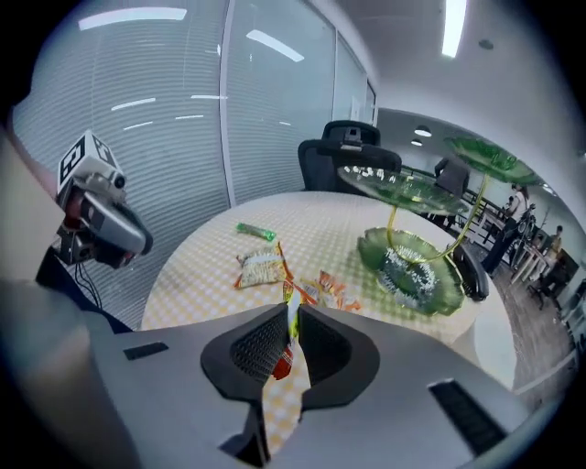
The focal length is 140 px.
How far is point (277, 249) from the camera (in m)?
0.26
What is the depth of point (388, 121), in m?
2.31
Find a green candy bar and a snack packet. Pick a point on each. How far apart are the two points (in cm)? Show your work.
Green candy bar: at (243, 228), depth ~ 36.7 cm
Snack packet: at (263, 266), depth ~ 23.0 cm
Offset across the image ~ 11.3 cm
Depth offset = 36.7 - 23.0 = 13.7 cm
Total distance = sqrt(offset across the image**2 + depth offset**2) = sqrt(11.3**2 + 13.7**2) = 17.8 cm
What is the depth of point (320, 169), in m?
0.69
